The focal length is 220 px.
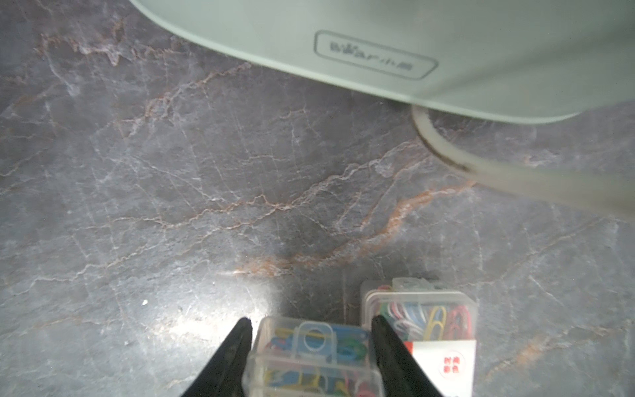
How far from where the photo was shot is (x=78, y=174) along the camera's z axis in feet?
0.371

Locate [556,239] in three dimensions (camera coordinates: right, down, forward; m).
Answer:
(0.140, 0.022, 0.126)

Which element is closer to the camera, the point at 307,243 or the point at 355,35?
the point at 355,35

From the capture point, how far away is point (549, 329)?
130 mm

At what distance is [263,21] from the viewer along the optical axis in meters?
0.068

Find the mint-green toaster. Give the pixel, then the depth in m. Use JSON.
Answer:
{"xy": [343, 41], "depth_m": 0.068}

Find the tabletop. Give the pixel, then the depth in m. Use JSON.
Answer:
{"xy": [172, 189], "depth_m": 0.115}

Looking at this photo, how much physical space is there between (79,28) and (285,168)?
116mm

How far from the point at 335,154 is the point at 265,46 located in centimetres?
5.5

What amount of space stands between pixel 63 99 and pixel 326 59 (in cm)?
13.1

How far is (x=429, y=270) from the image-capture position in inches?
4.91

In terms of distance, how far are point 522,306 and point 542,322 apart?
16mm

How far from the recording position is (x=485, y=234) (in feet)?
0.406

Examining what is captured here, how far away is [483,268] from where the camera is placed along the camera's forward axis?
126 millimetres

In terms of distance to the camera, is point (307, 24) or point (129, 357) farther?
point (129, 357)

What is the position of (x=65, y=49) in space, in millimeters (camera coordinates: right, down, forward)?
(-119, -67, 107)

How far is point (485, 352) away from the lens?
5.14 inches

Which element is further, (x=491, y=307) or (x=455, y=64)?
(x=491, y=307)

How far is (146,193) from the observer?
11.5 cm
